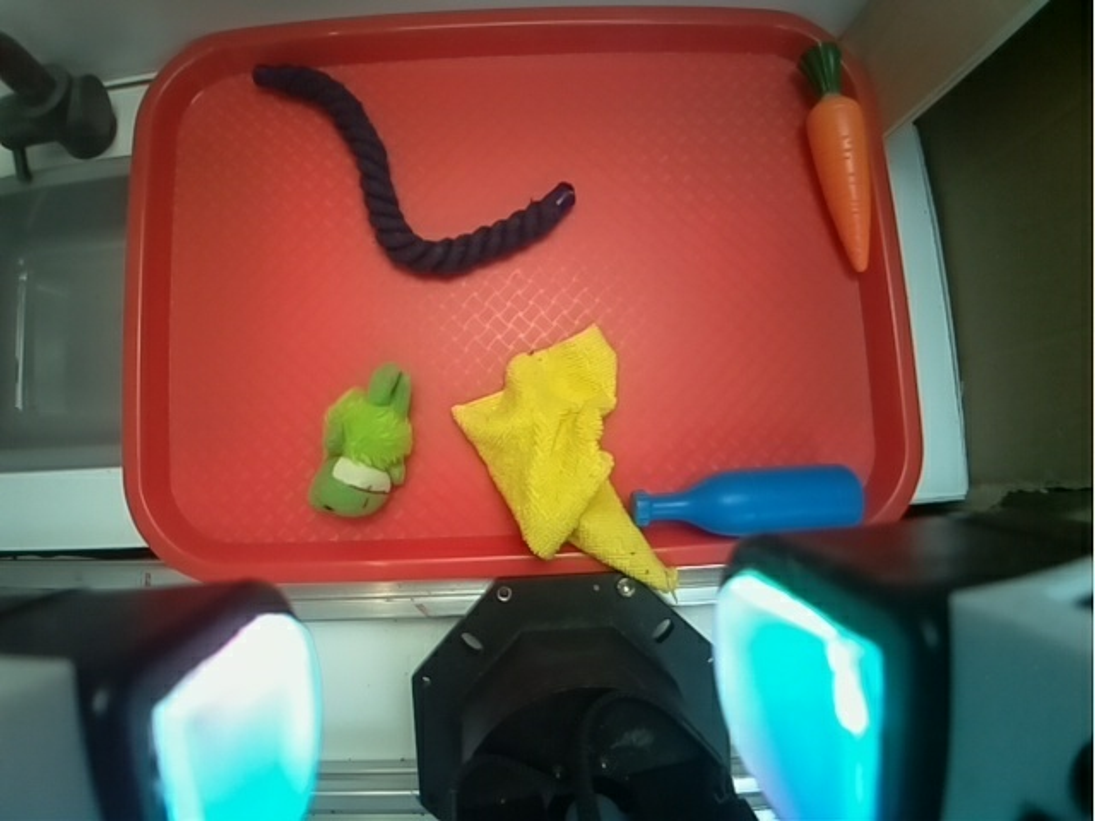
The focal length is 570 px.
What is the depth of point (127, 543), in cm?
29.1
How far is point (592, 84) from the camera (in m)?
0.31
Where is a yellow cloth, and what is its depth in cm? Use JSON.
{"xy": [558, 437], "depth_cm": 25.8}
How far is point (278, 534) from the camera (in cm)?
28.8
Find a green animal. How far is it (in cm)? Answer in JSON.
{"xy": [363, 447], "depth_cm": 26.4}
